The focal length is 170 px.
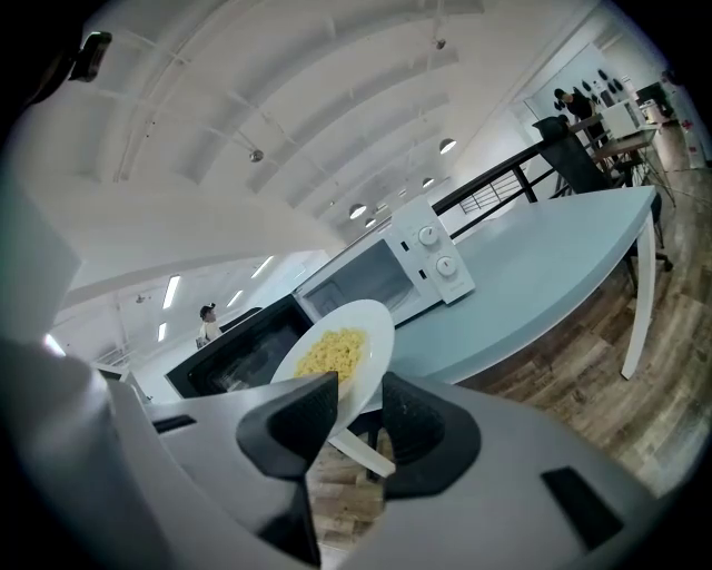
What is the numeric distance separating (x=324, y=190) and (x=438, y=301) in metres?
4.881

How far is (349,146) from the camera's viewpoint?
3260mm

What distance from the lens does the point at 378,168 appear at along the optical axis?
14.327ft

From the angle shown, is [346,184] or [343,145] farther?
[346,184]

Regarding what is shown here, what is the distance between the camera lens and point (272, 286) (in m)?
5.304

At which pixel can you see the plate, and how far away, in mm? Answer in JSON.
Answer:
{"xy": [335, 347], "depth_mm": 153}

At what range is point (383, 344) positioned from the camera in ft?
0.410

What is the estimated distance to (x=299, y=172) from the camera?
327.3 cm

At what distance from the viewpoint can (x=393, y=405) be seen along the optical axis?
0.091 m

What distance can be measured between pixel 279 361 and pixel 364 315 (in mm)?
315

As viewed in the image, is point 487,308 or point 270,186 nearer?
point 487,308

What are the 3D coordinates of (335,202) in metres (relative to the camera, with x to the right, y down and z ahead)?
(-0.736, -2.763, 4.935)

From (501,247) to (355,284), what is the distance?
1.866ft

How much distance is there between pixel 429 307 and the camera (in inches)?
17.16

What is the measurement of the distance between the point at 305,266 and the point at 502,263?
18.273ft

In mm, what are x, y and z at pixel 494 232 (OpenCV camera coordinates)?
(591, -250, 595)

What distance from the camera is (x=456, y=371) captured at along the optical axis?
23.2cm

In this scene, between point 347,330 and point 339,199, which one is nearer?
point 347,330
